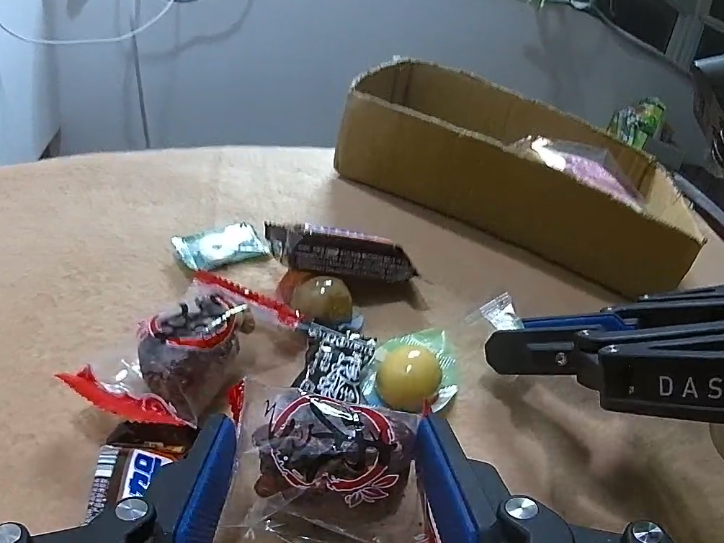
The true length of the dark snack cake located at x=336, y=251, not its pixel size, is 2.7 inches.
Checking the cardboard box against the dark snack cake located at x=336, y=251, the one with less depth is the dark snack cake.
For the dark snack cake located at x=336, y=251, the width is 0.8 inches.
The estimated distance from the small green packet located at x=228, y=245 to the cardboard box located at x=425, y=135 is 5.1 inches.
